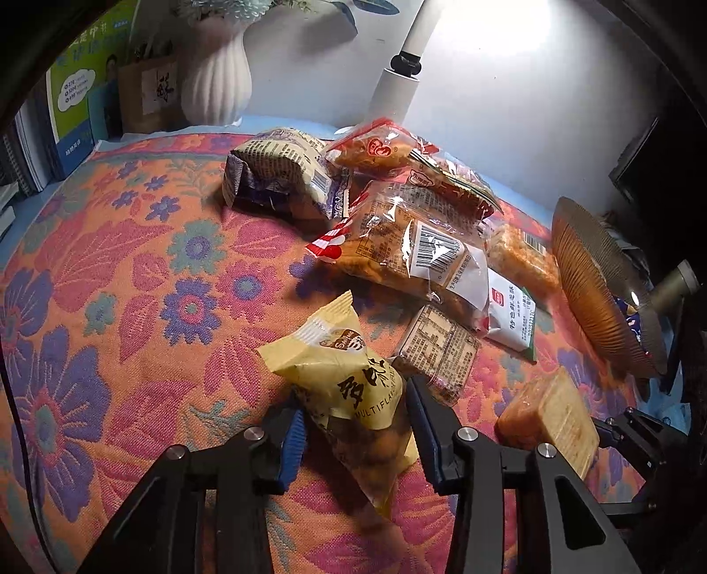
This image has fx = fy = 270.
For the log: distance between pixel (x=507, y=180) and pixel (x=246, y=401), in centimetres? About 51.7 centimetres, straight-line.
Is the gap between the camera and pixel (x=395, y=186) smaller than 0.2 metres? Yes.
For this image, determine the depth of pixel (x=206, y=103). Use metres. Somewhere near 0.212 metres.
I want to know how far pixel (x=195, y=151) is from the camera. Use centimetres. Its depth is about 20.5 centimetres.
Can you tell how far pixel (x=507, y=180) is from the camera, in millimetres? Depth: 397 millimetres.
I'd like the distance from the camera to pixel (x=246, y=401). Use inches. Pixel (x=246, y=401) sits about 4.8 inches away.
